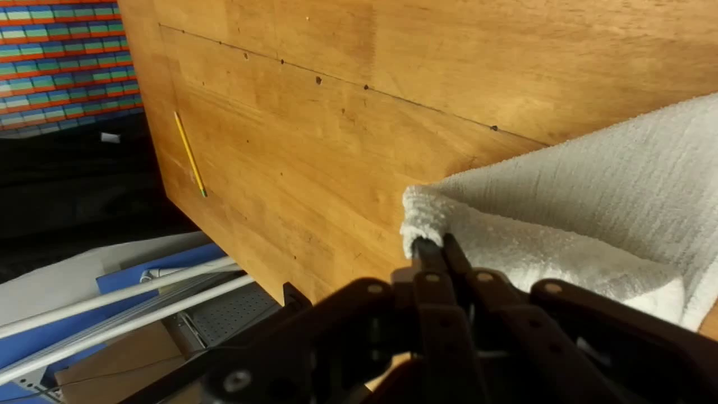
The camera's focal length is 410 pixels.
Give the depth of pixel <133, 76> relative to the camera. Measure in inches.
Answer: 40.6 inches
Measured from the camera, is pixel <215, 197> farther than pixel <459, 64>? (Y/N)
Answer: Y
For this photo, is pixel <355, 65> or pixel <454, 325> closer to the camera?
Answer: Pixel <454, 325>
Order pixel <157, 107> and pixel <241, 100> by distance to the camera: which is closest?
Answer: Pixel <241, 100>
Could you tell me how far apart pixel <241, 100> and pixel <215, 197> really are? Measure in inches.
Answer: 11.2 inches
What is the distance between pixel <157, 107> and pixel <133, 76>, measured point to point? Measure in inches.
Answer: 8.4 inches
